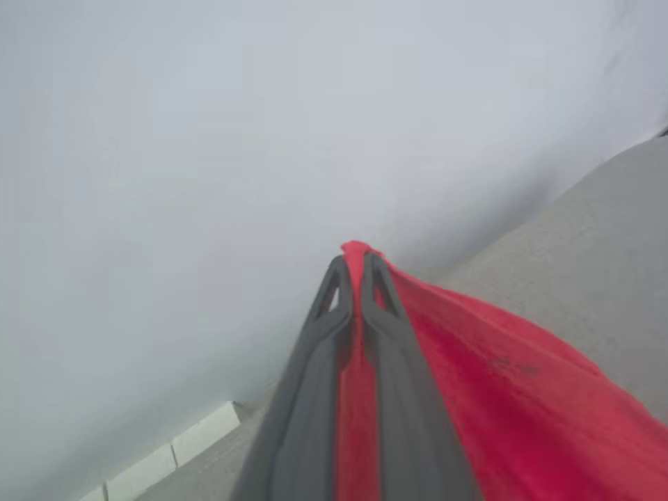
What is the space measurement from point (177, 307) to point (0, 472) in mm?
267

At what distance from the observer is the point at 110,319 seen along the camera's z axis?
0.313 meters

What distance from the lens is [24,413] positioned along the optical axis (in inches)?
13.32

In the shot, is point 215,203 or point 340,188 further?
point 340,188

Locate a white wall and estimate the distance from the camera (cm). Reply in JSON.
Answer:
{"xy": [140, 173], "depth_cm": 24.4}

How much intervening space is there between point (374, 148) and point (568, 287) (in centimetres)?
21.3

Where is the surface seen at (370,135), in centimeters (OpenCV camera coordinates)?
(3.3, -10.3, 30.3)

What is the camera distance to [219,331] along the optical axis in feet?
1.258

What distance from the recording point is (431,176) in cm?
37.5

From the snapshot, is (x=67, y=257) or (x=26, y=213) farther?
(x=67, y=257)

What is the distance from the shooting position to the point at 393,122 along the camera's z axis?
1.001ft

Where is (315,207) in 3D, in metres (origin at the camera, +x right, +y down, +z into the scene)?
(-0.017, -0.041, 0.331)

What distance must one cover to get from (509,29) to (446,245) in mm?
273

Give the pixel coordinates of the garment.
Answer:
(487,376)

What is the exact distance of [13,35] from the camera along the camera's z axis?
0.569ft

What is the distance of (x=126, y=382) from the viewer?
1.219 ft

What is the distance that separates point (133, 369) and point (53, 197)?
20.4 cm

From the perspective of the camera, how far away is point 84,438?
39.4 cm

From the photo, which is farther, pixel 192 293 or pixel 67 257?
pixel 192 293
